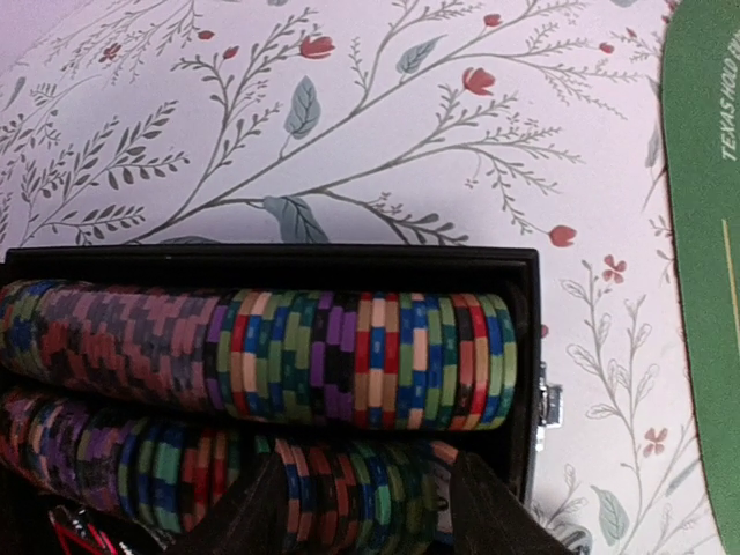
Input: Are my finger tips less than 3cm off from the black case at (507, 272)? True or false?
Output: false
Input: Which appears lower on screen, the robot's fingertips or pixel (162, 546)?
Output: pixel (162, 546)
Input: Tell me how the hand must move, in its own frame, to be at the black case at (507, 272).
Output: right: 3.9cm, up: 4.1cm and forward: 3.4cm
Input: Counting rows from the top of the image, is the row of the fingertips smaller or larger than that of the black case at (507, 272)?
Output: larger
